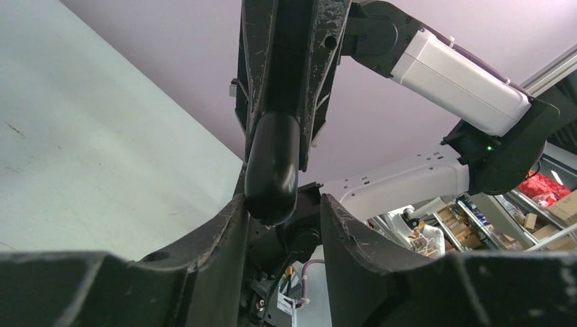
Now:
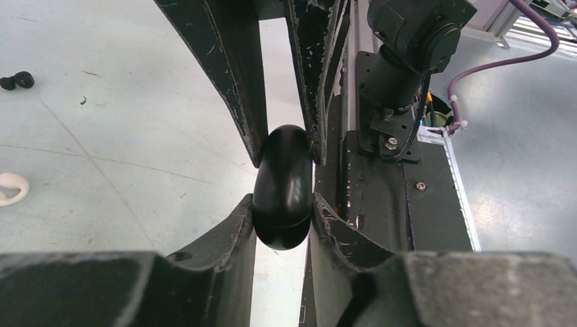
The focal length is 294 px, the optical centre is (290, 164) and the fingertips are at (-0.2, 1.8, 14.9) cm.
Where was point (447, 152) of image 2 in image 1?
[292, 323]
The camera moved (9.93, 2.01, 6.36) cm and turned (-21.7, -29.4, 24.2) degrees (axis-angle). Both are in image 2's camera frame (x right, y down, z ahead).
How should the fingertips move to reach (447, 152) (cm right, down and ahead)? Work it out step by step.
Match in image 1: (292, 323)
Lens distortion: small
With the camera's turn undone = (292, 323) rotated by (21.7, 29.4, -24.2) degrees = (495, 167)
Disparity in x = 495 - 447 = 48 px
Pixels from centre = 495 - 290 = 205 px
Depth = (focal length * move right - pixels from centre * move ahead) / disparity = (294 * 9.93 - 205 * 6.36) / 48 = (2919.42 - 1303.8) / 48 = 1615.62 / 48 = 33.7 cm
Right of the camera ≈ 18.1 cm
Down from the camera ≈ -1.3 cm
Offset = (right, down, depth) - fingertips = (18.1, -1.3, 33.7) - (-0.2, 1.8, 14.9) = (18.3, -3.1, 18.8) cm
Between the fingers? no
